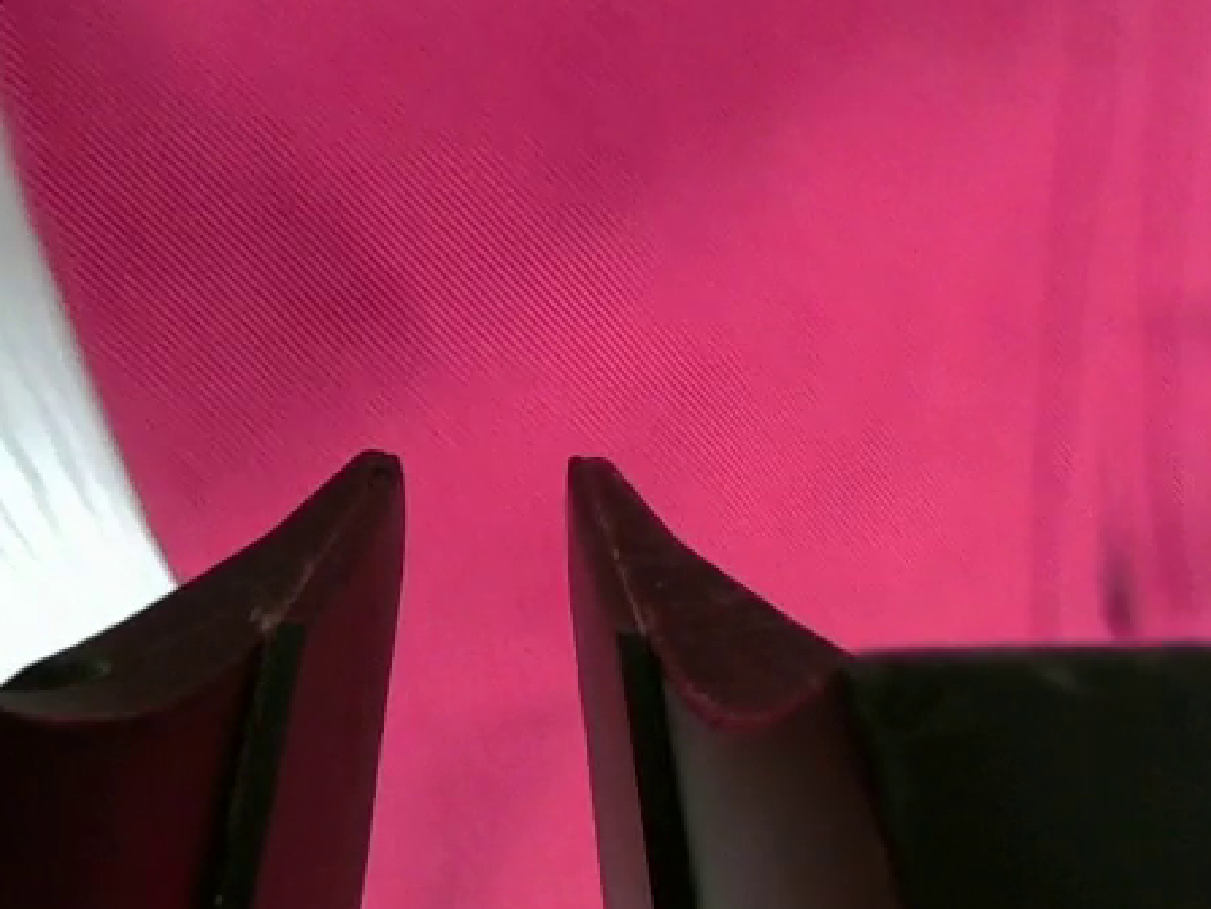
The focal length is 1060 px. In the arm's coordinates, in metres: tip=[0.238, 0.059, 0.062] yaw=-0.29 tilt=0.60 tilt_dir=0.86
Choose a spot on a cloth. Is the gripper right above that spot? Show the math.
Cloth: at (823, 112)
Going straight down, the gripper lands at: (417, 357)
Error right in the image ≈ 0.079 m
Error up in the image ≈ 0.041 m
Image right, in the arm's axes = (cos(yaw), sin(yaw)) = (cos(-0.29), sin(-0.29)) = (0.958, -0.286)
Image up, in the arm's axes = (-sin(yaw), cos(yaw)) = (0.286, 0.958)
Move = error right * image right + error up * image up = 0.079 * (0.958, -0.286) + 0.041 * (0.286, 0.958) = (0.087, 0.017) m
New position = tip + move = (0.238, 0.059) + (0.087, 0.017) = (0.325, 0.076) m
Length of the move = sqrt(0.087^2 + 0.017^2) = 0.089 m
Lined up (within 0.02 m)? 0.089 >= 0.02, so no
